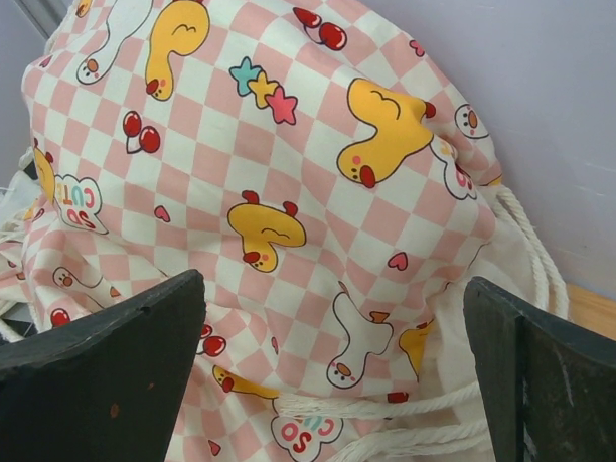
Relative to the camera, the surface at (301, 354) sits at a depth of 21.6 cm.
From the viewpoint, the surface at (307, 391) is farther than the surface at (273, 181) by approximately 2.9 cm.
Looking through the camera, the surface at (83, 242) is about 25.6 cm away.
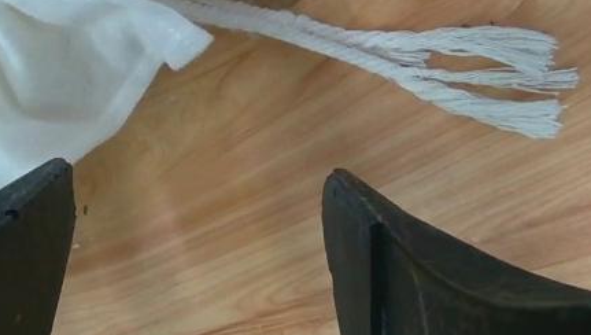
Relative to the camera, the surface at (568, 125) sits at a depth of 22.4 cm.
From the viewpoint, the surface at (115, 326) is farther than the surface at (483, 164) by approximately 10.4 cm.
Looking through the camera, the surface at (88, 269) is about 34.8 cm away.
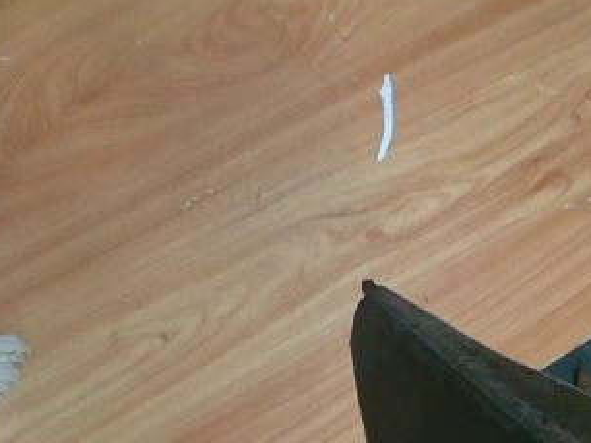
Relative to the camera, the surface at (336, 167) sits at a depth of 32.3 cm.
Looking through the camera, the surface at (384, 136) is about 32.9 cm away.
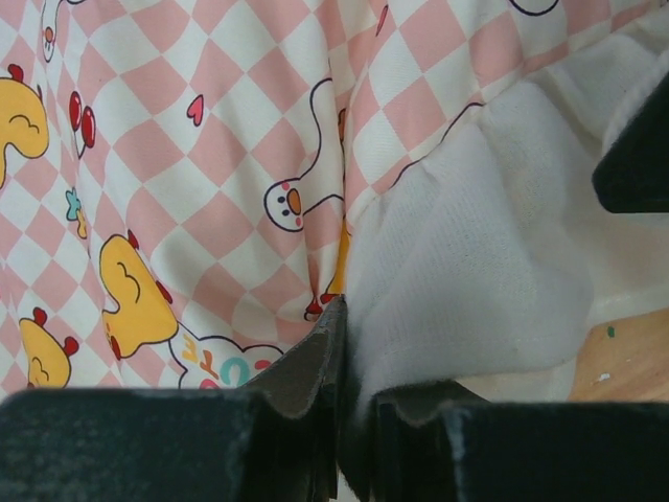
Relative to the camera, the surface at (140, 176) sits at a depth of 14.8 cm.
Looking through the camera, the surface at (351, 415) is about 8.8 cm away.
